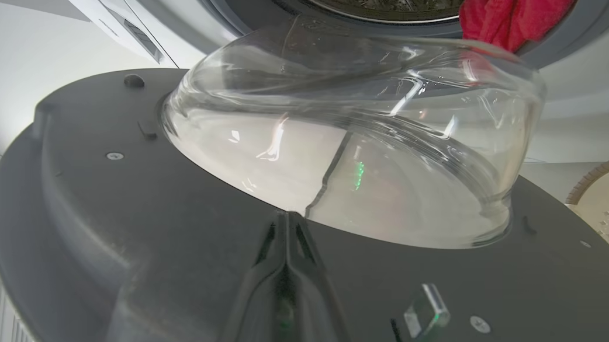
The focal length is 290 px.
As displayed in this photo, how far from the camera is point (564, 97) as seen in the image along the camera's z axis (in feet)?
0.95

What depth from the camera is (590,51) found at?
0.728 ft

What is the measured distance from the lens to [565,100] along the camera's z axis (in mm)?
294

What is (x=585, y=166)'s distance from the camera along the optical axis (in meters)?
0.41

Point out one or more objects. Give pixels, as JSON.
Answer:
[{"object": "clothes", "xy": [516, 6]}]

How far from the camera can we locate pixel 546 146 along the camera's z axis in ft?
1.26

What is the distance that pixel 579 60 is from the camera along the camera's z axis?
9.25 inches
